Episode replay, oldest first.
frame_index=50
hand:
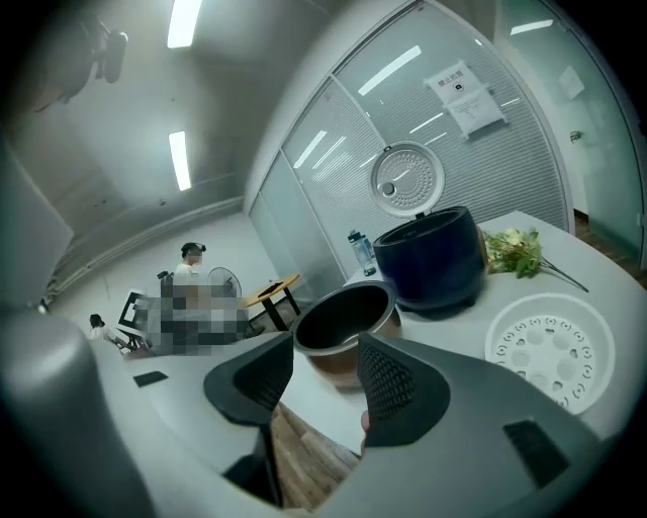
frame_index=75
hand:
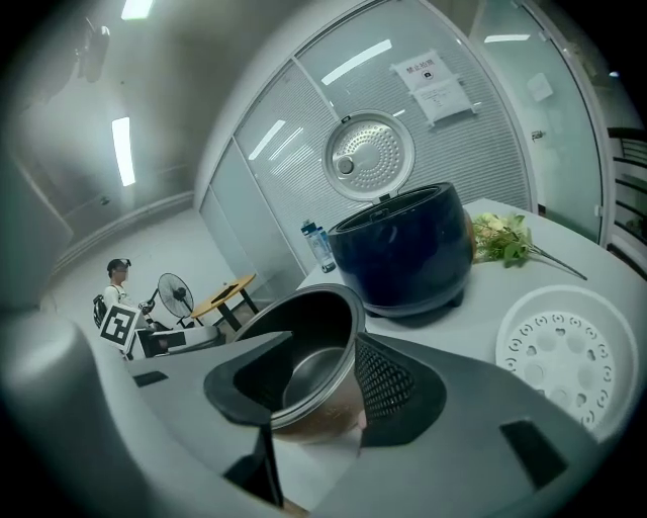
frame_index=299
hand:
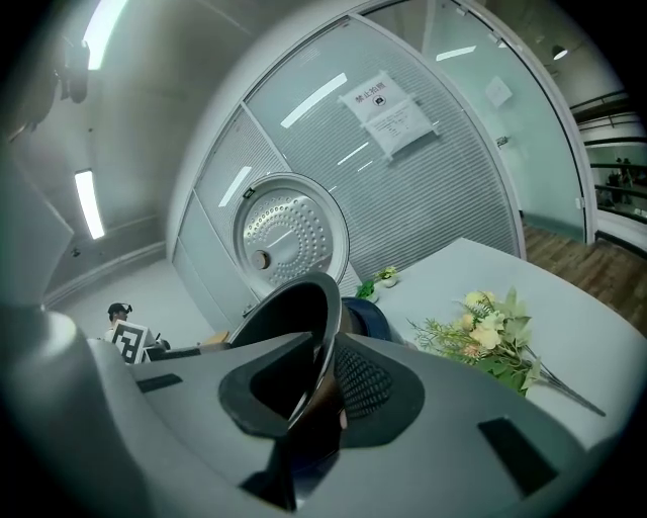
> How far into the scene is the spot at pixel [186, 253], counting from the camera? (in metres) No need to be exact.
2.0 meters.
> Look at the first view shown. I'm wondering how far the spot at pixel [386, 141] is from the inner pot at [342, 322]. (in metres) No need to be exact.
1.3 meters.
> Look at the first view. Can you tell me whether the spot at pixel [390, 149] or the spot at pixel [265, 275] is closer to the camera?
The spot at pixel [390, 149].
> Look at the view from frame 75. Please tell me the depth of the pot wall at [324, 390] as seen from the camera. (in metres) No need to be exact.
0.1 meters.
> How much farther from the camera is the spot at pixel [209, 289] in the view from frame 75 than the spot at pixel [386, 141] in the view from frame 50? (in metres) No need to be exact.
1.8 meters.
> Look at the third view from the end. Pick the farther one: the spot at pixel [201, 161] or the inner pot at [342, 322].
The spot at pixel [201, 161].
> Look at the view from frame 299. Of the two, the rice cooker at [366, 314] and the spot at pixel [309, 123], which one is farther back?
The spot at pixel [309, 123].
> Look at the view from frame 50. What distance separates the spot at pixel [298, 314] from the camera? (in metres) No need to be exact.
2.3 meters.
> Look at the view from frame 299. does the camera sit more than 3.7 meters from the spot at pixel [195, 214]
No.
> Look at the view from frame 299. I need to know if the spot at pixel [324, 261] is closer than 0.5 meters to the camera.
Yes.
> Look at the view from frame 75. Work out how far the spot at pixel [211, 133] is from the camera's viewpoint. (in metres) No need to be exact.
1.5 meters.
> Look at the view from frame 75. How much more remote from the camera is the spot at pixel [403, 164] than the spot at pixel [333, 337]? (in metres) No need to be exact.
0.1 meters.
